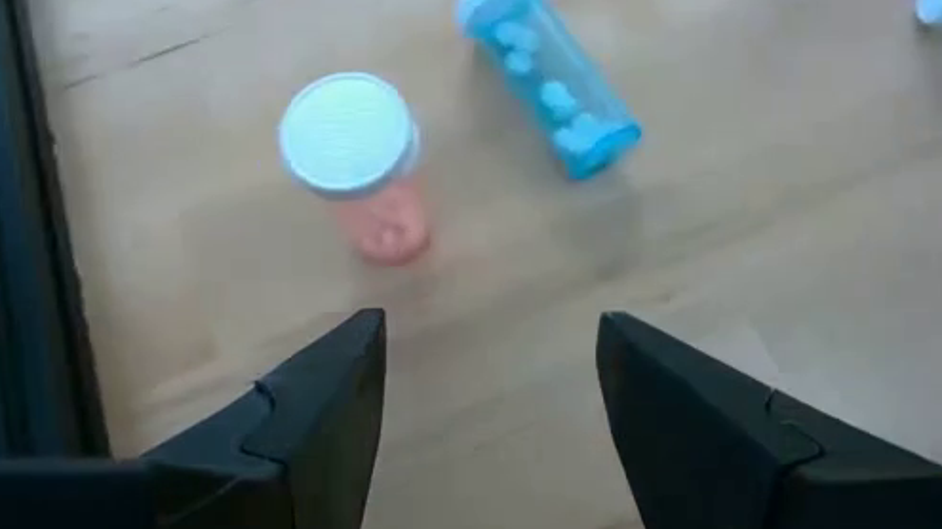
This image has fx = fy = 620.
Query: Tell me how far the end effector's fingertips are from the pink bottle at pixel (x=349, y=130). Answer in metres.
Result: I estimate 0.054 metres.
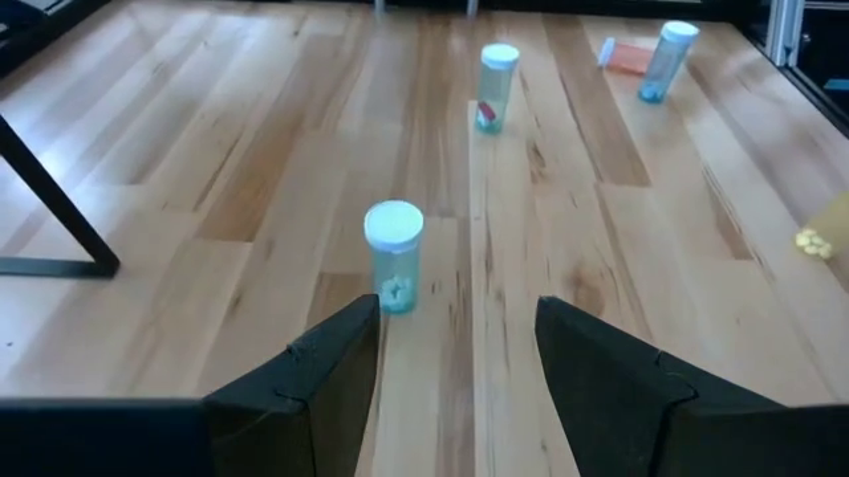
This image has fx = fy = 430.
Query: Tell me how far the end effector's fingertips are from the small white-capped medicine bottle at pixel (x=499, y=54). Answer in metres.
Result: I estimate 0.245 metres.
